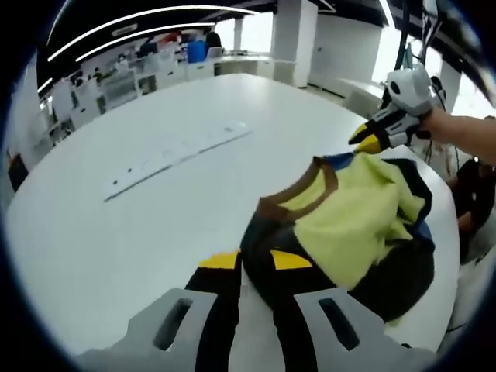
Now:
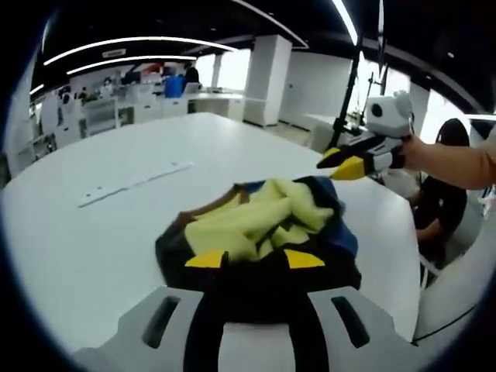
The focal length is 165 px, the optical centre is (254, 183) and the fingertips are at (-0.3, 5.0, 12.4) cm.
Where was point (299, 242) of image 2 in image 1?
[410, 238]
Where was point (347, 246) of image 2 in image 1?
[431, 239]
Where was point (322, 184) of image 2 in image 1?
[416, 169]
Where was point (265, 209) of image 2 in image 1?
[377, 200]
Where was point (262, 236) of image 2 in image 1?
[382, 234]
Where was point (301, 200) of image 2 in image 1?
[403, 187]
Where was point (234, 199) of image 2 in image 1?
[318, 178]
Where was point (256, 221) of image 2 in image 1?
[381, 217]
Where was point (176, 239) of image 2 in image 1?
[280, 239]
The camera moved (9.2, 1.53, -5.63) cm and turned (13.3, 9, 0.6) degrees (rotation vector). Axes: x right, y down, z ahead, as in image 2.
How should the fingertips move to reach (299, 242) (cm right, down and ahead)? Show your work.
Same point in image 1: (410, 238)
Lens distortion: too large to triangulate
Estimated depth ≈ 17.3 cm
Right of the camera ≈ 5.1 cm
Down from the camera ≈ 6.7 cm
Offset = (right, down, depth) - fingertips = (5.1, 6.7, 17.3) - (-0.3, 5.0, 12.4) = (5.4, 1.7, 4.9) cm
Would the fingertips close on that exact spot? no
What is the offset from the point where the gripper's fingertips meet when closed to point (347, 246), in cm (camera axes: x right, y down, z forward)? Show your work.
Same point in image 1: (431, 239)
Lens distortion: too large to triangulate
Estimated depth ≈ 17.2 cm
Right of the camera ≈ 11.7 cm
Down from the camera ≈ 8.0 cm
Offset = (right, down, depth) - fingertips = (11.7, 8.0, 17.2) - (-0.3, 5.0, 12.4) = (12.0, 3.0, 4.8) cm
Would the fingertips close on that exact spot? no
